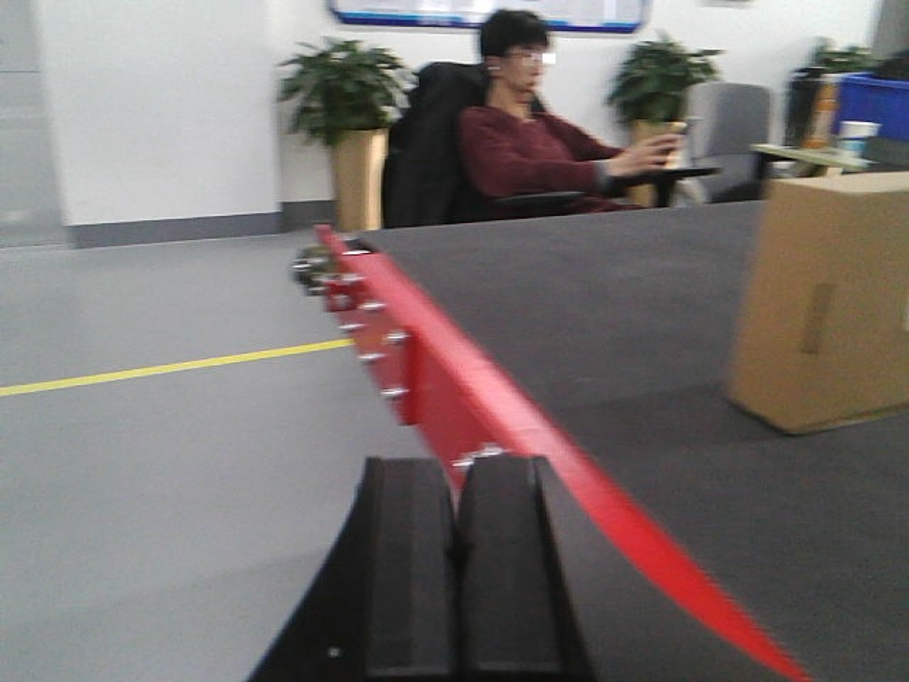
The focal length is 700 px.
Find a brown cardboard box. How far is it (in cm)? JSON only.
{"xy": [831, 299], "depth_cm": 47.4}
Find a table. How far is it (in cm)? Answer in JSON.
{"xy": [469, 405], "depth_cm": 56.6}
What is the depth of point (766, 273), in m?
0.512
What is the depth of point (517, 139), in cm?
197.5
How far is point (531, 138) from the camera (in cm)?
200.8
